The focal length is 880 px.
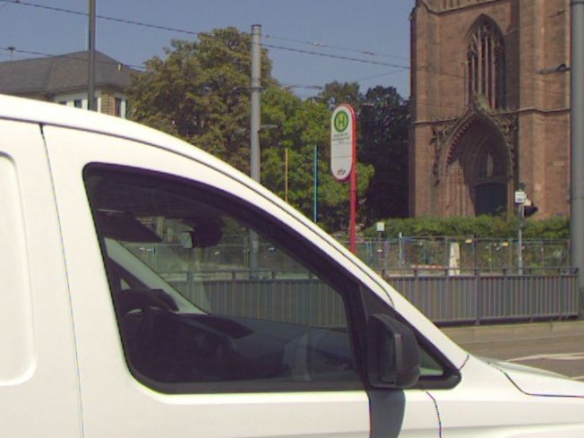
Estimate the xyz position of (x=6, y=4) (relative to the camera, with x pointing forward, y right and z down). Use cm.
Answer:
(186, -62, -45)

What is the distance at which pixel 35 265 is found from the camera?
1.80 metres

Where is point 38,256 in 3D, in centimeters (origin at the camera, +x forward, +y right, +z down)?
(189, -56, 8)

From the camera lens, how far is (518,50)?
70.1 m

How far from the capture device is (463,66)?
7603 cm

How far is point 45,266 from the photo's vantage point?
182cm

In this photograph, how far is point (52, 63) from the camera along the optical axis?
6.37ft

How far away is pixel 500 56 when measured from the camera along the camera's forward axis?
7271 cm

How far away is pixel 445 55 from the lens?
75911 mm

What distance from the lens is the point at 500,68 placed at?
73.1 meters

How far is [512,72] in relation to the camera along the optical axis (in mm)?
72207
